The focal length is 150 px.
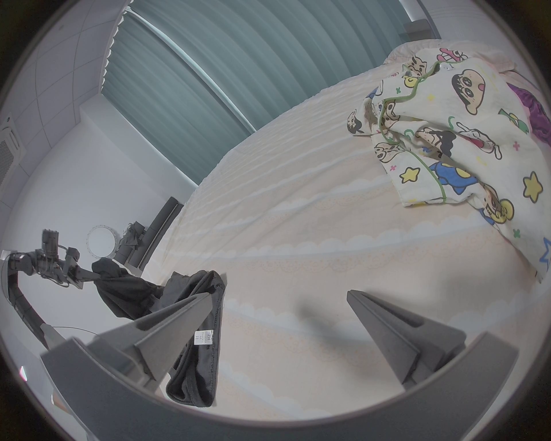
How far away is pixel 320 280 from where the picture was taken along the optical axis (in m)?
0.131

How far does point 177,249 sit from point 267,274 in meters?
0.470

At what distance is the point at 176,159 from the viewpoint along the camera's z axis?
1.982 meters

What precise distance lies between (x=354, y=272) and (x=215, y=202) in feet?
1.606

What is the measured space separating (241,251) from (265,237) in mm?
51

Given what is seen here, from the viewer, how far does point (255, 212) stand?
0.934 ft

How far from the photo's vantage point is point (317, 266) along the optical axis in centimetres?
14.2

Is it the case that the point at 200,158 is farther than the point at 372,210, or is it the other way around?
the point at 200,158

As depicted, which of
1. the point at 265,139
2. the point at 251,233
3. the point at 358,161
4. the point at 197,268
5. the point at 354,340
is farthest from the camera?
the point at 265,139

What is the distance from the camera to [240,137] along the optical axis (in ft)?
5.166

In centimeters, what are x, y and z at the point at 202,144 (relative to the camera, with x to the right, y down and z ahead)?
(-95.8, -101.6, 174.6)

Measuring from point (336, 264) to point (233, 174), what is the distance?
1.918 ft

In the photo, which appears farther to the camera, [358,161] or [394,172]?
[358,161]

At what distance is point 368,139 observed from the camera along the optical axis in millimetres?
204

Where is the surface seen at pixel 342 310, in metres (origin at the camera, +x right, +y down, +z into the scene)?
(0.055, 0.073, 0.103)

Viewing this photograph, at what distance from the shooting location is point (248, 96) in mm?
1174

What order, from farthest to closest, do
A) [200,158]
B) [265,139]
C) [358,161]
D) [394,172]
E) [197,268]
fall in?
1. [200,158]
2. [265,139]
3. [197,268]
4. [358,161]
5. [394,172]

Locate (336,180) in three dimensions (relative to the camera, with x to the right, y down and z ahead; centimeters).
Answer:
(8.8, -5.8, 19.8)

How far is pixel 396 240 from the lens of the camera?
0.348 feet

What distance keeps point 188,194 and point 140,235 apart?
1014 mm

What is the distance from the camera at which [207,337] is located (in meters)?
0.156

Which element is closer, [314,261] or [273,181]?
[314,261]

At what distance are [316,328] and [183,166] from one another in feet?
8.740
